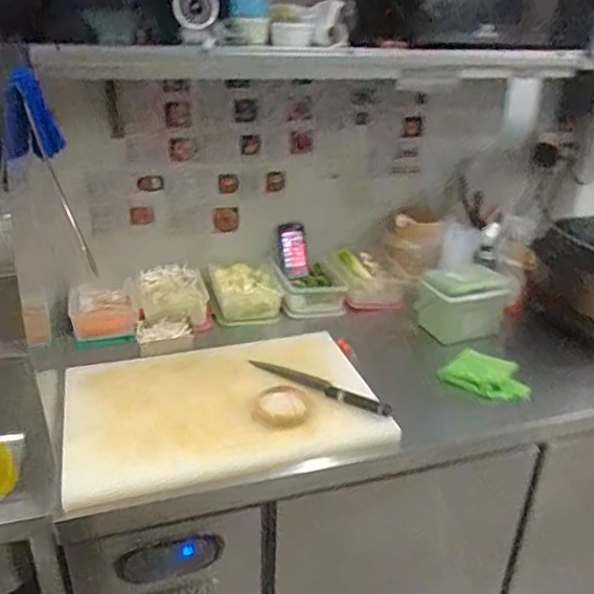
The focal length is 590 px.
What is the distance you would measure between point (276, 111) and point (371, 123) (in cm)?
26.6

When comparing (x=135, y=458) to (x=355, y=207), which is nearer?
(x=135, y=458)

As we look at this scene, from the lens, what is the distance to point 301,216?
1.625 metres

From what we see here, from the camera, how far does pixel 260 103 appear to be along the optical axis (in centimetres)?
143.0

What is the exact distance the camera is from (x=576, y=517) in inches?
69.92

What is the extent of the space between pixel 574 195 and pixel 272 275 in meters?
0.915

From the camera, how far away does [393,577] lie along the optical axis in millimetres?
1321

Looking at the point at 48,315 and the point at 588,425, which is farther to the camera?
the point at 48,315

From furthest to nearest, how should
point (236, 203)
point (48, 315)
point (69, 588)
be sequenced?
point (236, 203), point (48, 315), point (69, 588)

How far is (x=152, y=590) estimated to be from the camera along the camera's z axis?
40.01 inches

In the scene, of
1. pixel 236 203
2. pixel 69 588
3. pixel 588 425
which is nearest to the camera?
pixel 69 588

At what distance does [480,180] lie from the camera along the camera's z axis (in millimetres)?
1751

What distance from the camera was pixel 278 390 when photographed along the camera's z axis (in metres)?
1.154

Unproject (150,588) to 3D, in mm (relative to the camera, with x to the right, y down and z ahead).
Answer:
(-251, 497, 1013)

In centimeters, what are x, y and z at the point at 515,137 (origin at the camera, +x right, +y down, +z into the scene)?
(59.1, -43.2, 161.1)

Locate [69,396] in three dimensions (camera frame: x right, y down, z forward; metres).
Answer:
(-0.423, 0.186, 1.104)

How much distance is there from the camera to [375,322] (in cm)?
147.4

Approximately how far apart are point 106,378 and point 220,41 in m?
0.722

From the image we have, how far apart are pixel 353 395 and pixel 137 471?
1.373 ft

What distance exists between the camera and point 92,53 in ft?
3.662

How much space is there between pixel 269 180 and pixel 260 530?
914mm

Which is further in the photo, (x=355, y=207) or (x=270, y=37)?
(x=355, y=207)

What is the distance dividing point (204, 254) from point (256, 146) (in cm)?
31.6
